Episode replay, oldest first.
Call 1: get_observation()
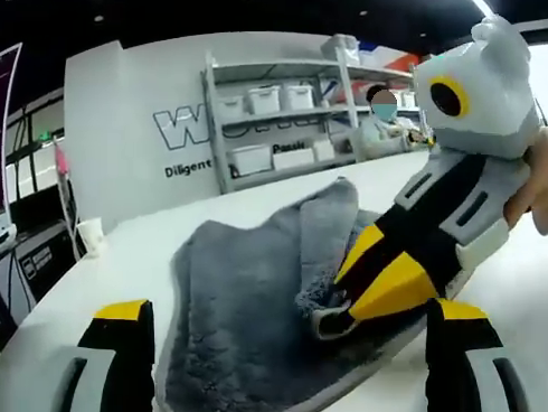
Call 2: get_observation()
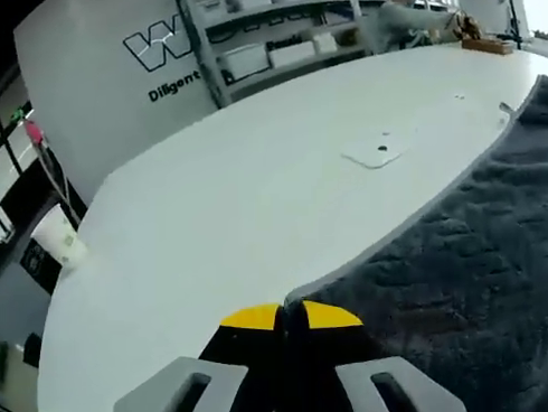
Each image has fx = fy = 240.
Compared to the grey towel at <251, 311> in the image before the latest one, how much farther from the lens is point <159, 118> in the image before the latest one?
2.09 m
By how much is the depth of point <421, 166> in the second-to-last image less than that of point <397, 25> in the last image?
0.24 m
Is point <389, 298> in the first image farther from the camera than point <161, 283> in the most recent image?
nope
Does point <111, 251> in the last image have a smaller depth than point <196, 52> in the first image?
yep
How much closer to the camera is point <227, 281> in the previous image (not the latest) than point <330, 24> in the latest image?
1.90 m
